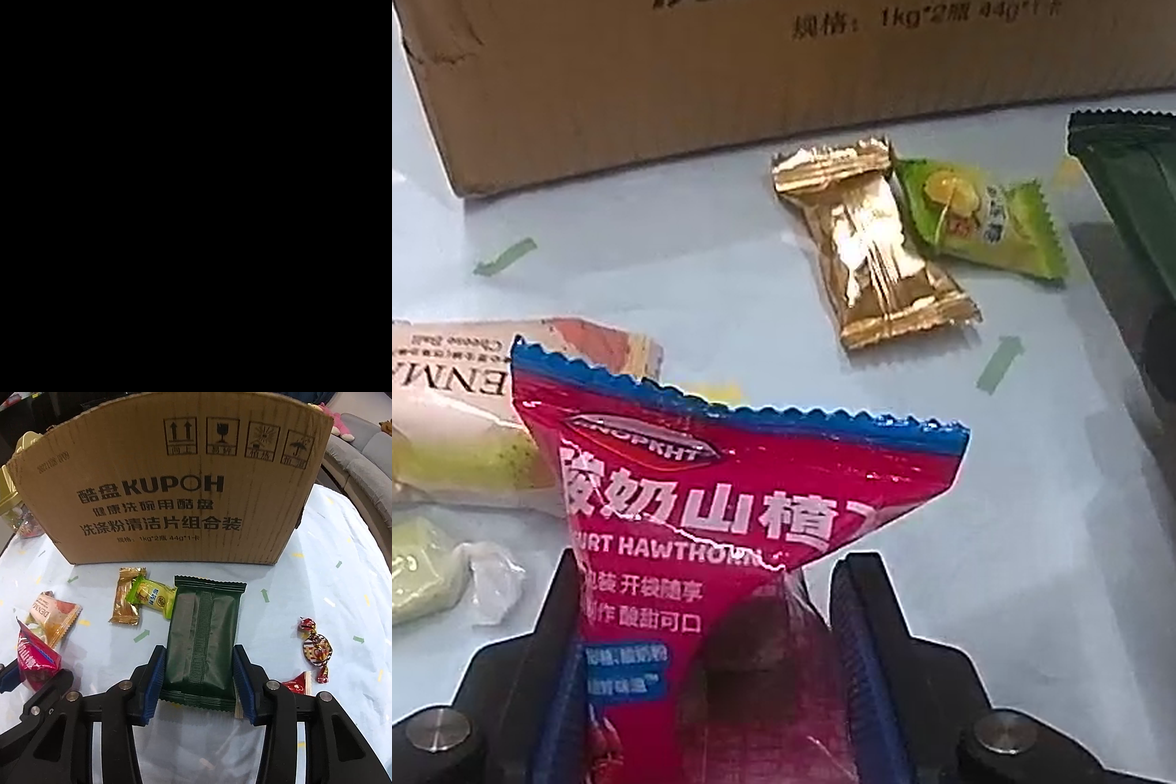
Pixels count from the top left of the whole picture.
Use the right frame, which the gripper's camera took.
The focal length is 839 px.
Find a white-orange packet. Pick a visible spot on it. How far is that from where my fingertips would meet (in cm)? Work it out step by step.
Where the fingertips would meet: at (718, 581), depth ~ 13.1 cm
White-orange packet: at (459, 419), depth ~ 13.5 cm
Forward = object depth - fingertip depth = 13.5 - 13.1 = 0.4 cm
Right of the fingertips ~ -4.3 cm
Down from the fingertips ~ -2.5 cm
Total distance = sqrt(forward**2 + right**2 + down**2) = sqrt(0.4**2 + (-4.3)**2 + (-2.5)**2) = 5.0 cm
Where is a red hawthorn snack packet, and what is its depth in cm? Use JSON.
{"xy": [731, 515], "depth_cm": 9.5}
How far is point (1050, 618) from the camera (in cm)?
14.2
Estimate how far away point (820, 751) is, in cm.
10.3
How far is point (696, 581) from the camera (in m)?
0.094
